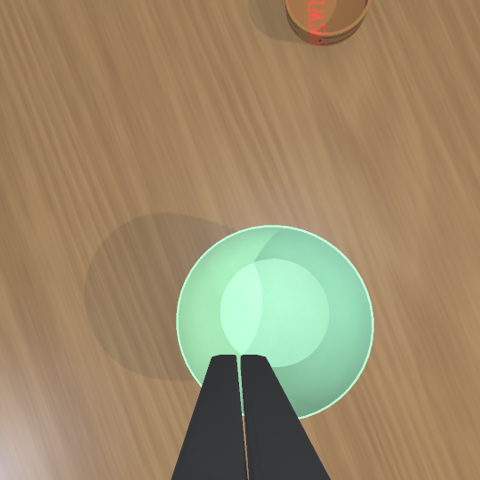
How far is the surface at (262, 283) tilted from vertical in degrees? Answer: 90 degrees.
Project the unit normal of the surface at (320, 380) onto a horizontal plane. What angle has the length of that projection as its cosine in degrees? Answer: 26 degrees.
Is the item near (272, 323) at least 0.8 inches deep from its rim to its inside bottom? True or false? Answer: True.
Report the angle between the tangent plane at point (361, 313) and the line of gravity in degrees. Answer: 17 degrees.
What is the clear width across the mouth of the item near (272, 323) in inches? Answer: 4.2 inches.
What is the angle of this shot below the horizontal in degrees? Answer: 85 degrees.
